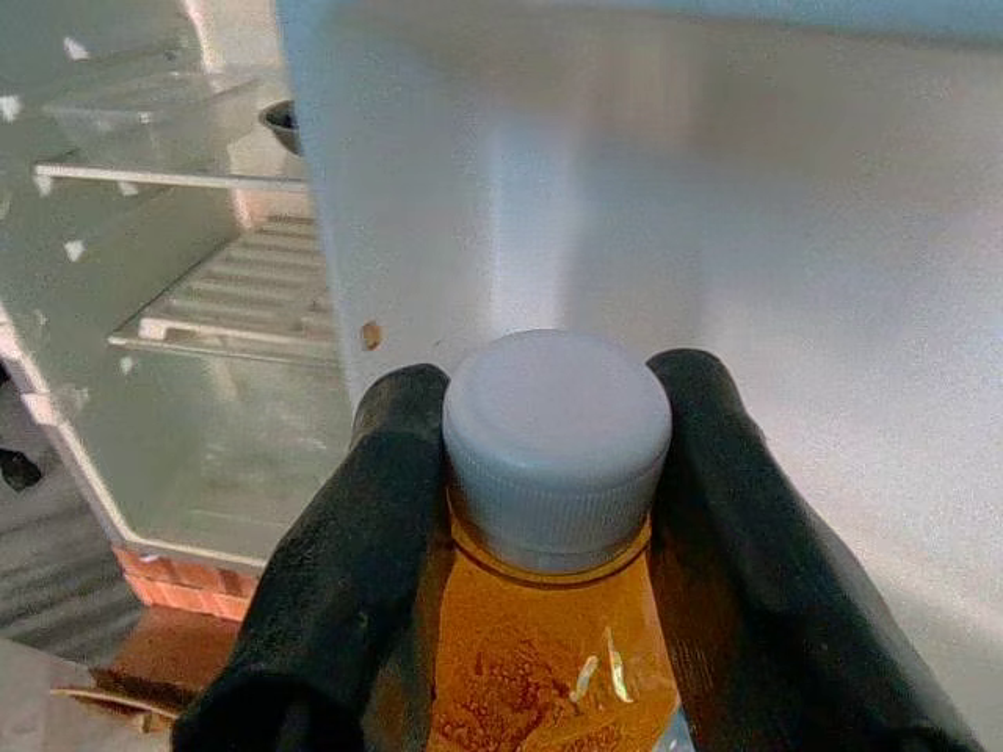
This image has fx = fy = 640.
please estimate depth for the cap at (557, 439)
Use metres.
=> 0.071 m
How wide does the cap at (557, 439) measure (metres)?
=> 0.026 m
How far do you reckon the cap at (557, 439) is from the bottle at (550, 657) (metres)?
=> 0.038 m
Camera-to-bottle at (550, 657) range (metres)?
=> 0.090 m
